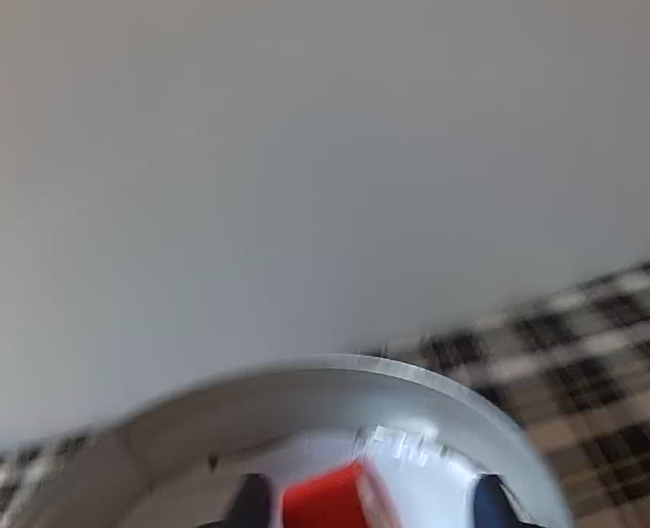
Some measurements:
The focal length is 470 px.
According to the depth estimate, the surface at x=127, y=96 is 0.296 meters from the camera.
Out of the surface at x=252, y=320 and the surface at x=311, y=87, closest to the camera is the surface at x=311, y=87.
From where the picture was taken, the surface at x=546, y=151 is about 0.310 meters away.
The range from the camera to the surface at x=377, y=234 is 0.333 meters.
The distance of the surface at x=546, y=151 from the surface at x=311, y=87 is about 0.173 meters.
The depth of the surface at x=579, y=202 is 0.323 meters.
